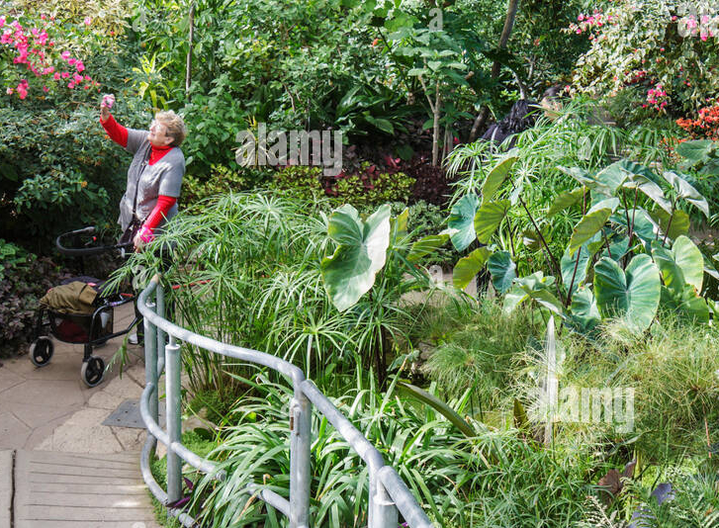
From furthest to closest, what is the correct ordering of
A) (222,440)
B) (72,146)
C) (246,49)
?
1. (246,49)
2. (72,146)
3. (222,440)

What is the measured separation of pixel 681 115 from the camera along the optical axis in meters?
7.41

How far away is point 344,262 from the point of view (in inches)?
141

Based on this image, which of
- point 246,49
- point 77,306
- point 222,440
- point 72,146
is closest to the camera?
point 222,440

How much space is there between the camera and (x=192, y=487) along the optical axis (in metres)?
3.09

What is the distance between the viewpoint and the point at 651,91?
6.18 meters

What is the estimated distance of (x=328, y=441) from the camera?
2.93 m

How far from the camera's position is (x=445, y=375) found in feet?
11.5

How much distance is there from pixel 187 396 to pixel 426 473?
1.51 m

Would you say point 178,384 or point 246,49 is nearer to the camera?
point 178,384

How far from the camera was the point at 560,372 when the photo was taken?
312 cm

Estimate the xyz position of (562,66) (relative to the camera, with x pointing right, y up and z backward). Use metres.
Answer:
(2.25, 2.21, -9.13)

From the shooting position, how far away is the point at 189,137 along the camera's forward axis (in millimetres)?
6534

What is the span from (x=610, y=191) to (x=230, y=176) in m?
3.25

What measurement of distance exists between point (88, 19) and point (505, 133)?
3.86 meters

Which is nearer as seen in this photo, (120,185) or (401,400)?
(401,400)

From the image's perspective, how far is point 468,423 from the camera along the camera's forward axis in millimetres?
3085

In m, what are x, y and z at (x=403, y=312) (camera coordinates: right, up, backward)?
(0.20, -0.23, -3.93)

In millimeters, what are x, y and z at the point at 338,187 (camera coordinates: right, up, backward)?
(-165, 596, -6259)

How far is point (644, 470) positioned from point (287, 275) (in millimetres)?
1739

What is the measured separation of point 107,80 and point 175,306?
9.92 ft

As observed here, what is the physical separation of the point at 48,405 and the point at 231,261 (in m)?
1.24

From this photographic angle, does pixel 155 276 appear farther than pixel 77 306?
No
